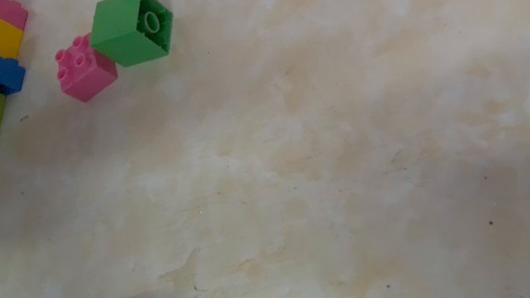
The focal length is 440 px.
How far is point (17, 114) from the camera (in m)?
0.342
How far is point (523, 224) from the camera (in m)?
0.180
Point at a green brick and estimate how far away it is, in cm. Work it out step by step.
Location: (132, 24)
Opposite edges: (91, 40), (172, 15)
Apparent size = √((172 - 91)² + (40 - 15)²) = 85 px
Real size ≈ 5.5 cm
Depth = focal length × real size / apparent size = 440 × 5.5 / 85 = 28.5 cm
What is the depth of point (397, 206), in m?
0.203
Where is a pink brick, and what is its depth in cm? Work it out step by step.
Location: (85, 68)
Opposite edges: (60, 86), (101, 54)
Apparent size = √((101 - 60)² + (86 - 54)²) = 52 px
Real size ≈ 3.5 cm
Depth = focal length × real size / apparent size = 440 × 3.5 / 52 = 29.6 cm
